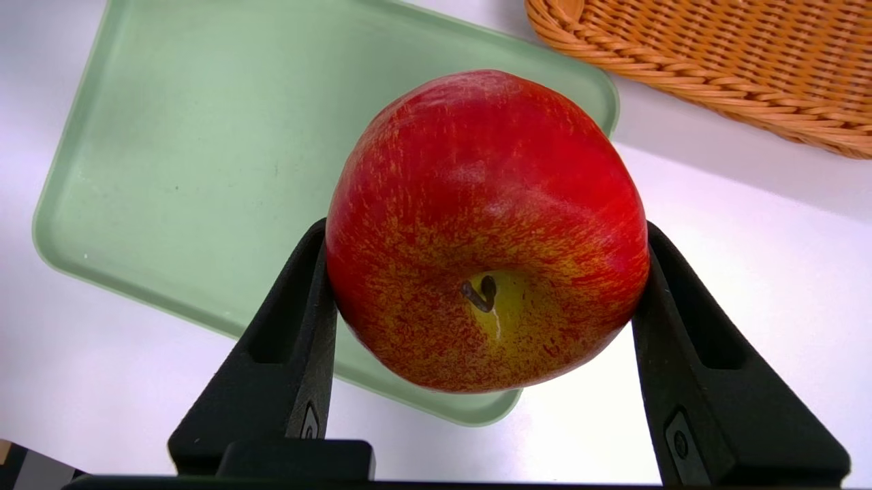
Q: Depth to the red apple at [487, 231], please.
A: approximately 3.1 inches
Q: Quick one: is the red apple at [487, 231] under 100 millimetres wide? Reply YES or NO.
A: YES
